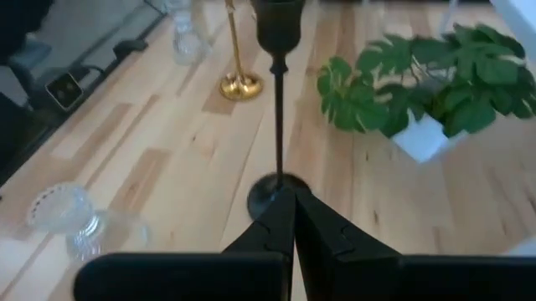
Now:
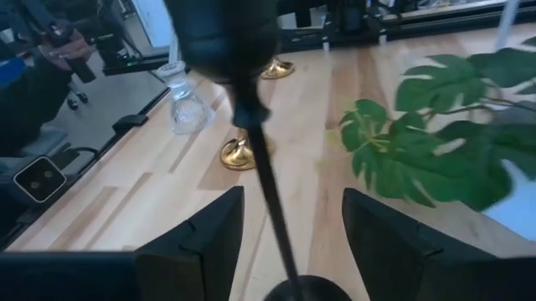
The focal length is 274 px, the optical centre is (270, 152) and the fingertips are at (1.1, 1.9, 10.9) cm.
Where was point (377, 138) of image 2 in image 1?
[341, 88]
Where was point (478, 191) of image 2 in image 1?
[390, 125]
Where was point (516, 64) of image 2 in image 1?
[431, 49]
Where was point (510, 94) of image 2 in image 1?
[423, 69]
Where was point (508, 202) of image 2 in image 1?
[406, 133]
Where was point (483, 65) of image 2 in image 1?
[414, 47]
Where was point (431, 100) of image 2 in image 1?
[379, 66]
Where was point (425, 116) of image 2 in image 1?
[375, 75]
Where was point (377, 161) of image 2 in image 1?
[338, 103]
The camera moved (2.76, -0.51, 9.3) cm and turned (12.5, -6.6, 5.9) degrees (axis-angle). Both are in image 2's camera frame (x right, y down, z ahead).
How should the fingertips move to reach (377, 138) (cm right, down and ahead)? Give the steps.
Match in image 1: (341, 88)
Lens distortion: small
Corrected for the turn = (341, 88) rotated by (-12.5, 6.6, -5.9) degrees = (369, 139)
Parallax in x = 369 - 377 = -8 px, too small to triangulate
Depth ≈ 21.5 cm
Right of the camera = (x - centre x) · depth / focal length = (377 - 270) · 21.5 / 274 = 8.4 cm
Down from the camera = (y - centre y) · depth / focal length = (138 - 152) · 21.5 / 274 = -1.1 cm
From the fingertips = (right, down, depth) - fingertips = (8.4, -1.1, 21.5) - (1.1, 1.9, 10.9) = (7.3, -3.0, 10.6) cm
Between the fingers? no
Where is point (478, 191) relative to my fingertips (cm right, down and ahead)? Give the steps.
Match in image 1: (390, 125)
Lens distortion: small
Corrected for the turn = (390, 125) rotated by (-12.5, 6.6, -5.9) degrees = (429, 171)
Parallax in x = 429 - 478 = -49 px
Pixels from centre = 429 - 270 = 159 px
Depth = (focal length · move right - pixels from centre · move ahead) / parallax = (274 · 2.76 - 159 · 9.3) / (-49) = (756.24 - 1478.7) / (-49) = -722.46 / (-49) = 14.7 cm
Right of the camera ≈ 11.3 cm
Down from the camera ≈ 2.2 cm
From the fingertips = (right, down, depth) - fingertips = (11.3, 2.2, 14.7) - (1.1, 1.9, 10.9) = (10.2, 0.3, 3.8) cm
Between the fingers? no
